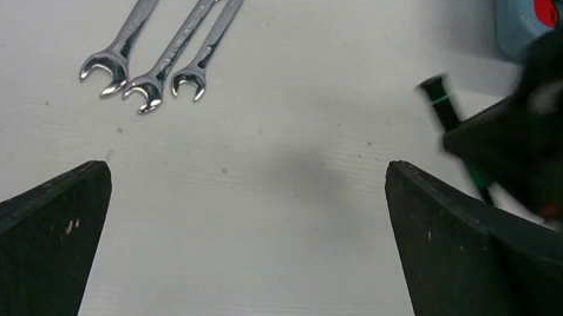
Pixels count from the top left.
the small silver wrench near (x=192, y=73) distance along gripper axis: 20.2 cm
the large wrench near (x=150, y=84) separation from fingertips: 26.1 cm
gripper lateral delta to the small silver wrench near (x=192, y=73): left: 5.6 cm
